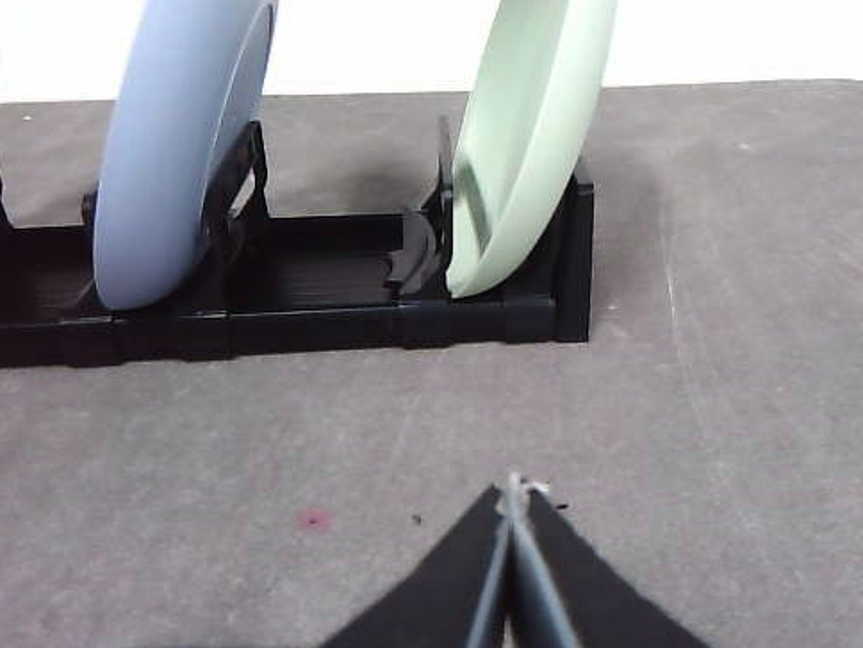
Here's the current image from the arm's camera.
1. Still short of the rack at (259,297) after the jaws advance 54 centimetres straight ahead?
no
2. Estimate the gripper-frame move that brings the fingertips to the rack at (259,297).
Move 13.3 centimetres to the left, 5.2 centimetres down and 27.7 centimetres forward.
